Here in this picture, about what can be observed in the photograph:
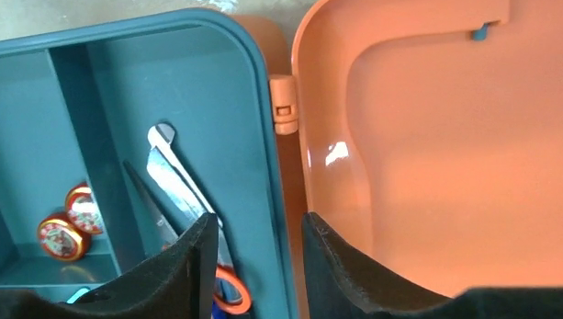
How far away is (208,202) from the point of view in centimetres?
18.1

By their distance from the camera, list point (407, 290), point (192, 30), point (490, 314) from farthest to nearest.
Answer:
point (192, 30), point (407, 290), point (490, 314)

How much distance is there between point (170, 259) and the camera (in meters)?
0.095

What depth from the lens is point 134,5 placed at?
0.841 feet

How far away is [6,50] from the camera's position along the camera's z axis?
0.460 ft

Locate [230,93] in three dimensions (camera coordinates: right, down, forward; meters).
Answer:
(-0.021, -0.027, 0.164)

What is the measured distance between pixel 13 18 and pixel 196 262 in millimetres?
266

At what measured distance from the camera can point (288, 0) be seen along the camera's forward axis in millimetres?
246

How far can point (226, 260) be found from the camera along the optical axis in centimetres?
18.8

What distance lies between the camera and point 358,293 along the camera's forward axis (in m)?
0.074

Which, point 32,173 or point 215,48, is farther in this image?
point 32,173

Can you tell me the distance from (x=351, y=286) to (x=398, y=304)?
0.012 meters

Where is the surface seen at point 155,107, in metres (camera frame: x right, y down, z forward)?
(-0.054, -0.022, 0.169)

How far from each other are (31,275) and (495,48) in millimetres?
241

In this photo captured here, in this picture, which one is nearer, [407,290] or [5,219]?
[407,290]

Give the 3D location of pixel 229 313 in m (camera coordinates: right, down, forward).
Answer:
(-0.027, 0.078, 0.196)

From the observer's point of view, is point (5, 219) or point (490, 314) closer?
point (490, 314)

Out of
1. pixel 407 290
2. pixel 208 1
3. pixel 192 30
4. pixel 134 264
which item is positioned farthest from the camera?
pixel 208 1

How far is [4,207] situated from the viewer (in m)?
0.193

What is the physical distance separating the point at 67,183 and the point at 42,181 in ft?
0.043

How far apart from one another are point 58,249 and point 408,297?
182 mm

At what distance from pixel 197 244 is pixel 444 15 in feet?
0.439

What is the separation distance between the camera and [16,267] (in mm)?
195
